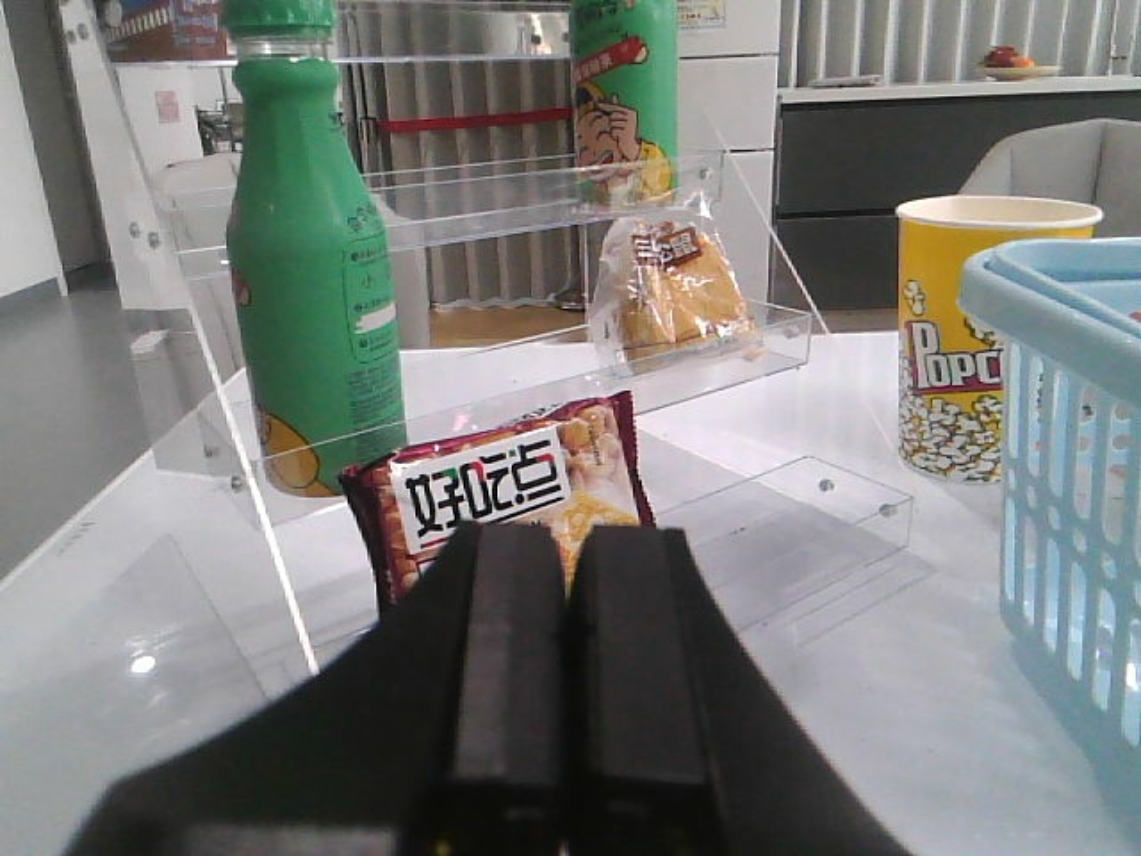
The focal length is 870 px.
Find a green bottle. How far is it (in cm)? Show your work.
Location: (311, 268)
Edge pixels: (226, 254), (387, 234)
Apparent span = sqrt((387 - 226)**2 + (254 - 234)**2) = 162 px
True span ~ 6.5 cm
Depth = focal length * true span / apparent span = 870 * 6.5 / 162 = 34.9 cm
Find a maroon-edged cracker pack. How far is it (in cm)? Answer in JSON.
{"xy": [508, 489], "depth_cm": 37.4}
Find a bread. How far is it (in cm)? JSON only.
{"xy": [669, 286], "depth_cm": 50.6}
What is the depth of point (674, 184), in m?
0.546
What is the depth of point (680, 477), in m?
0.628
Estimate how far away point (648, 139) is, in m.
0.530
